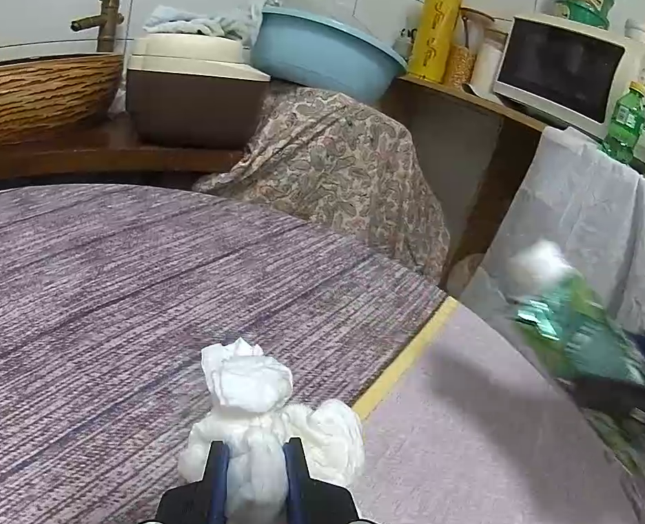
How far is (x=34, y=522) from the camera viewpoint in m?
0.118

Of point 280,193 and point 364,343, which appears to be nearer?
point 364,343

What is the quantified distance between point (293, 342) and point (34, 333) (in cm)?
16.7

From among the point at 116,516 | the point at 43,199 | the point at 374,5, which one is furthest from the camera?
the point at 374,5

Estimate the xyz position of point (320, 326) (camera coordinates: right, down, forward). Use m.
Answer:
(-0.002, 0.045, 0.295)

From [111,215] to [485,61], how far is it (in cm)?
97.0

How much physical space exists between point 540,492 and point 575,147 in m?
0.641

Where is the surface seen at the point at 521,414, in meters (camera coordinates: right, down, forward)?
(0.151, 0.103, 0.273)

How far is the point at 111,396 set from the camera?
0.625 ft

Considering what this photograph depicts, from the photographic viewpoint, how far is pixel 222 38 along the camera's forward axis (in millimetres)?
598

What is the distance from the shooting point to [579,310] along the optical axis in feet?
0.601

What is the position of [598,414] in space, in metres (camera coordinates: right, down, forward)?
(0.146, 0.068, 0.174)

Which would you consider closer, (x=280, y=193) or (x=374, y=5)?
(x=280, y=193)

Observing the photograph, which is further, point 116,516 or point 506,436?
point 506,436

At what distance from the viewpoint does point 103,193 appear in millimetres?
402

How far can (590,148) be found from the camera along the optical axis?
24.44 inches

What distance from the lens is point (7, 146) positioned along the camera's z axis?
52.9cm

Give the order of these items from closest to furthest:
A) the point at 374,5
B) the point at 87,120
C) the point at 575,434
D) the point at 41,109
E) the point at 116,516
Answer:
the point at 116,516, the point at 575,434, the point at 41,109, the point at 87,120, the point at 374,5

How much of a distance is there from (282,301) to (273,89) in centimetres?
63.2

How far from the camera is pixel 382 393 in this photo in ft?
0.827

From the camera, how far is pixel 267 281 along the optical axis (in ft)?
1.073

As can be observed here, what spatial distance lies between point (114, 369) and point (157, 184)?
0.521 m

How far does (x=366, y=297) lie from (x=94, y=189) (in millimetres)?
307
